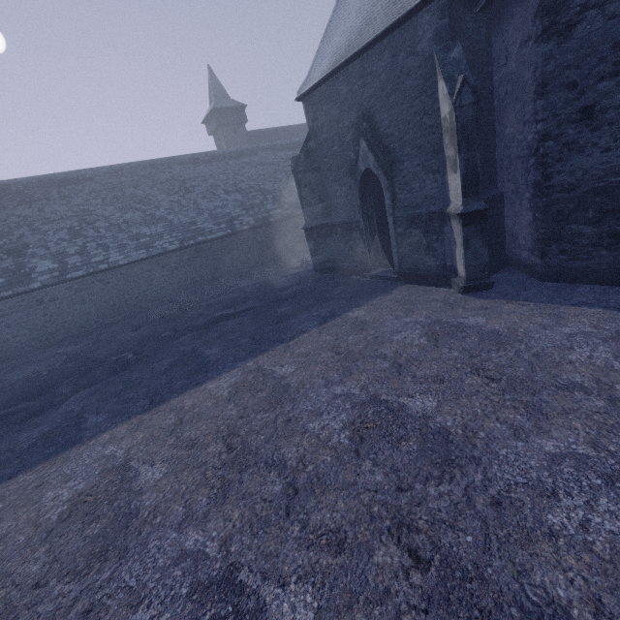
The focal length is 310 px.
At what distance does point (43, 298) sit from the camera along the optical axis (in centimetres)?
1575

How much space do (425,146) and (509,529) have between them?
961cm

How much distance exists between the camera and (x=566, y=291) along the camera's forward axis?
7.77m

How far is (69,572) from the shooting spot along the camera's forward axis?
395cm

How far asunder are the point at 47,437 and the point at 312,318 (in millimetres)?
7416

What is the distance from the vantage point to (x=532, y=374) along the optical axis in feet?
17.3

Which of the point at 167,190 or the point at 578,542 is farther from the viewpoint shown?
the point at 167,190

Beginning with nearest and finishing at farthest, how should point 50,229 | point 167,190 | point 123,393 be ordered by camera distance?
point 123,393
point 50,229
point 167,190

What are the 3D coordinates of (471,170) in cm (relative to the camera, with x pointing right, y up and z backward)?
(414, 357, -796)

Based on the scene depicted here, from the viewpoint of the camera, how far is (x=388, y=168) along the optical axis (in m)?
10.8

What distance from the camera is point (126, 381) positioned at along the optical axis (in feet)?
30.1

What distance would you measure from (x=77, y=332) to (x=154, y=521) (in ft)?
53.3

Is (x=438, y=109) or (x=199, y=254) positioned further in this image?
(x=199, y=254)

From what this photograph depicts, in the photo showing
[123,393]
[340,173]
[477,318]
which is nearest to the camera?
[477,318]

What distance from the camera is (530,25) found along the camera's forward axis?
7.11 metres

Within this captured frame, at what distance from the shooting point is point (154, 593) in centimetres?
346

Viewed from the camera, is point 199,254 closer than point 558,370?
No

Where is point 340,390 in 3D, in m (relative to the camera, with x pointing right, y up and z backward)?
(0.61, -1.60, -6.15)

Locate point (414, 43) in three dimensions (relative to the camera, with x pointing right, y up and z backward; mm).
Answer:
(2884, 7392, -8586)

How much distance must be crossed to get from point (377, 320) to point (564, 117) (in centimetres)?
629

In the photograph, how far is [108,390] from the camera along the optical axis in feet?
28.9

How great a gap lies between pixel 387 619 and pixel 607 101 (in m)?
9.59

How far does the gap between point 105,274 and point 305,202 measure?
11.7 meters
